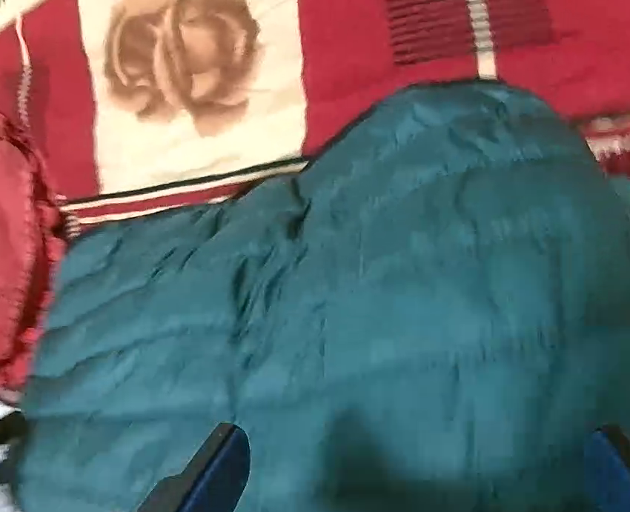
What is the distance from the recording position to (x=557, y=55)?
0.856ft

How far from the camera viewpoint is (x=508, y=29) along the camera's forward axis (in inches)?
10.71

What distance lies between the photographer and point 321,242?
22.9 centimetres

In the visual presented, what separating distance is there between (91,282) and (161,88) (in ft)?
0.659

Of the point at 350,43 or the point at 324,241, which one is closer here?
the point at 324,241

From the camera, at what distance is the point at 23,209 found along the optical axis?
0.533 meters

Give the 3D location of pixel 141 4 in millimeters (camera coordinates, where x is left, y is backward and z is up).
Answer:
(186, -390, 254)

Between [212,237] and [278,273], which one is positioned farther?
[212,237]

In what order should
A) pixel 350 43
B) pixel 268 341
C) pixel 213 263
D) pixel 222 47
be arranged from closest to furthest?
pixel 268 341
pixel 213 263
pixel 350 43
pixel 222 47

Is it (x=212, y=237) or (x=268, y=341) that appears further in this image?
(x=212, y=237)

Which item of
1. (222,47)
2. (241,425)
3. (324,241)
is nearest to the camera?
(241,425)

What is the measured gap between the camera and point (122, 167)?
1.509 ft

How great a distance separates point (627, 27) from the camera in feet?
0.757

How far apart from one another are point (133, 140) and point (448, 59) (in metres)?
0.320

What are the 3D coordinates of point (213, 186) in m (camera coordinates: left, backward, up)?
(0.093, -0.408, 0.064)

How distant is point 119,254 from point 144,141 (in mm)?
156

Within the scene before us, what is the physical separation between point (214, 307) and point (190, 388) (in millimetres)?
46

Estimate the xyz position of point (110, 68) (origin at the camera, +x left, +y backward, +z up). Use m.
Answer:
(0.230, -0.435, 0.205)

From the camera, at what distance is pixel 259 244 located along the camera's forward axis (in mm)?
253

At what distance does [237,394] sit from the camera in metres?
0.192

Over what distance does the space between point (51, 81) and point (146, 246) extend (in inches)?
13.08

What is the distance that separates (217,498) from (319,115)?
0.998ft

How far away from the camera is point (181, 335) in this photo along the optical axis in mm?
233
